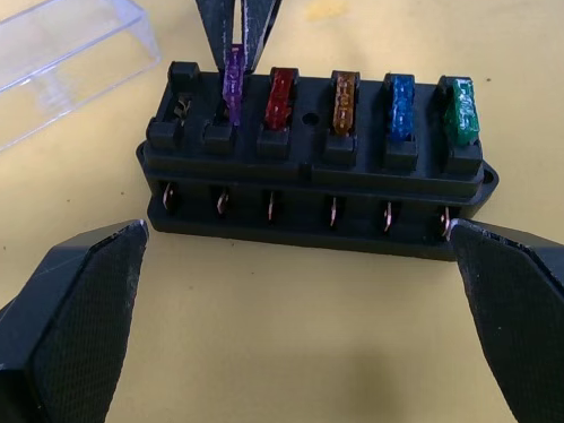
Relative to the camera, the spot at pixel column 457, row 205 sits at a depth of 12 centimetres.
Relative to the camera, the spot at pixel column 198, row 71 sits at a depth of 13 centimetres.
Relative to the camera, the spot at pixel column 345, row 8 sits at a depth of 20 centimetres.
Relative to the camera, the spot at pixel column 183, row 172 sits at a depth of 13 centimetres.
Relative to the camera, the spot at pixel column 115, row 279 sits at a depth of 8 centimetres.
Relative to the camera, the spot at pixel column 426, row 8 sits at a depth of 20 centimetres.
